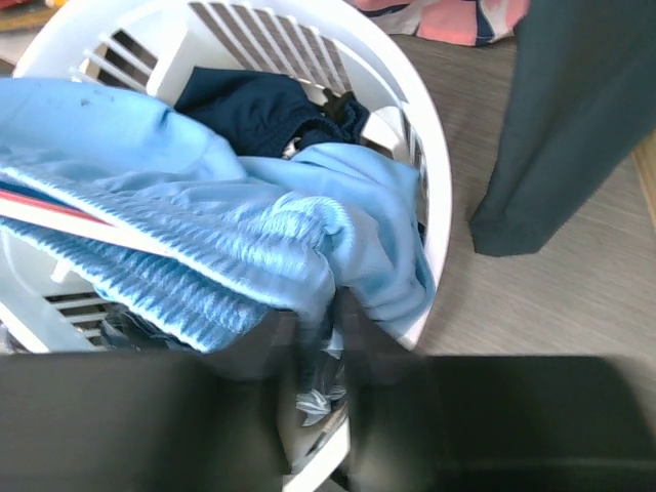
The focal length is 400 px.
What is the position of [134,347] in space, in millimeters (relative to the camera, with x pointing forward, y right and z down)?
(321, -157, 83)

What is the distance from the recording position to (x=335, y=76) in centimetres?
34.5

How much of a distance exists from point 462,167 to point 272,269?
284mm

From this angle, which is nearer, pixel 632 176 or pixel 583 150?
pixel 583 150

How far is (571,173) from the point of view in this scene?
28.9 cm

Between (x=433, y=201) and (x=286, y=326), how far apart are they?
0.143 metres

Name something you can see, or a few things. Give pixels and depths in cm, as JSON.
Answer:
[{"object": "shorts", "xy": [308, 236], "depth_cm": 14.5}, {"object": "basket", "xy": [431, 154], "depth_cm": 22.1}]

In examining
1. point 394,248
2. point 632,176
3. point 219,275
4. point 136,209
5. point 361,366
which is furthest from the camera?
point 632,176

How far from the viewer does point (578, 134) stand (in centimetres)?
26.4

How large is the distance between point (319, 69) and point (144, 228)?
261 mm

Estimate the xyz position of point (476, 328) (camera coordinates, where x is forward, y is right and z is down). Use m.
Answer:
(0.353, 0.130, 0.073)

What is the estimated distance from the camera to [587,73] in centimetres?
20.7

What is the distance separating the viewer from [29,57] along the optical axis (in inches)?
13.51

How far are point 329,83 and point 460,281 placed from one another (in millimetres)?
217

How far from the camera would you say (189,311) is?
0.142m

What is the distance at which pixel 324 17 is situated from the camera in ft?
0.868

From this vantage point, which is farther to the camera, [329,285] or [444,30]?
[444,30]

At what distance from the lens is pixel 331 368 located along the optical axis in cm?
27.7
